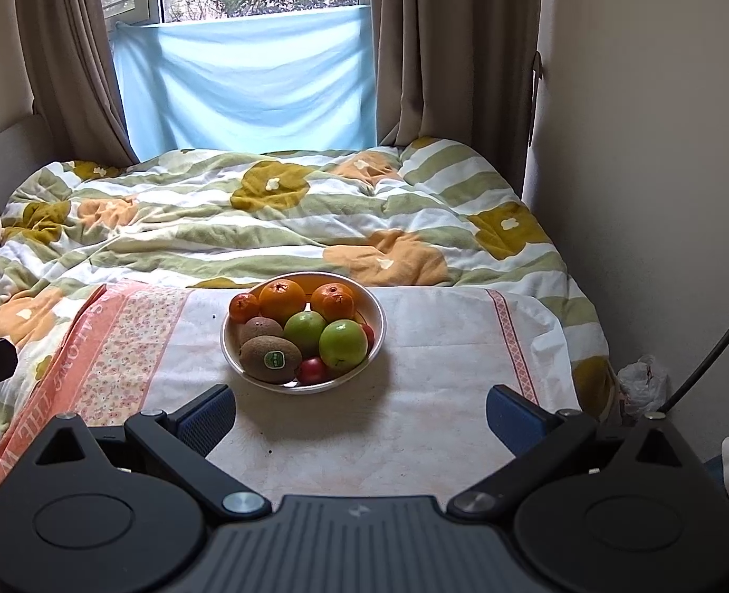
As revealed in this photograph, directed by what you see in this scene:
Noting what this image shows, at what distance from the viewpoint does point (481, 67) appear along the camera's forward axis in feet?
4.037

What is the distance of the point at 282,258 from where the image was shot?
0.905 m

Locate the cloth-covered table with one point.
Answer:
(432, 418)

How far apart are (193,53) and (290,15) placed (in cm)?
44.6

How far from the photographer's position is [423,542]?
4.9 centimetres

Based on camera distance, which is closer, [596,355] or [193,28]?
[596,355]

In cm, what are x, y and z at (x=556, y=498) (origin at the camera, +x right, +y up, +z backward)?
(3.3, -3.4, -5.4)

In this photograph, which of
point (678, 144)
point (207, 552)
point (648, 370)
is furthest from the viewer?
point (648, 370)

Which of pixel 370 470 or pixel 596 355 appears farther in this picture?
pixel 596 355

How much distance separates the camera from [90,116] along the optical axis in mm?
1255

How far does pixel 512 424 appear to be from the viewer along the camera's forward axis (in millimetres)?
111

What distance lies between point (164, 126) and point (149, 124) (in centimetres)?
8.3

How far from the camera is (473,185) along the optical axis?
1.146 meters

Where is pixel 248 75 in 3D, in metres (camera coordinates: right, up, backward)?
(-0.485, 0.929, -1.420)

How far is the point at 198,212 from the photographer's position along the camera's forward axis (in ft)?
3.540

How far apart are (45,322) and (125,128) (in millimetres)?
1130

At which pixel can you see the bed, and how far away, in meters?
[274, 218], 1.047 meters

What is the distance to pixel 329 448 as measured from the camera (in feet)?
1.246

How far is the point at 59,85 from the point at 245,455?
1.764 meters
